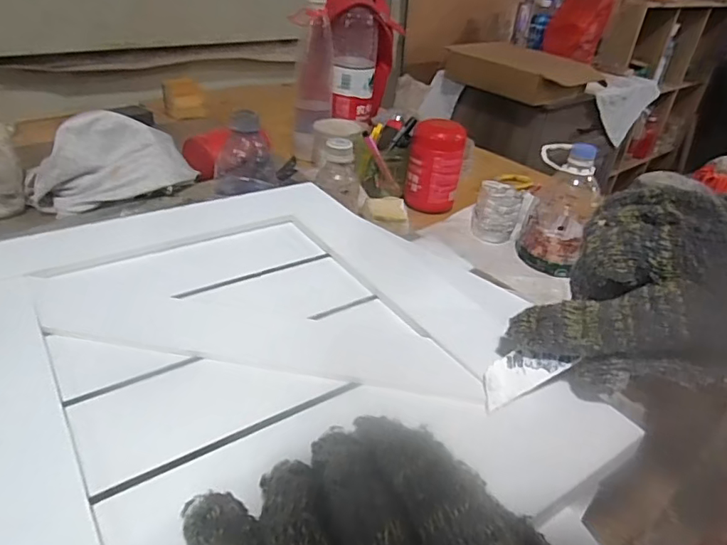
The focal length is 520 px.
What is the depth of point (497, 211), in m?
0.741
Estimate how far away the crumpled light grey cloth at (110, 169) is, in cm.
68.8
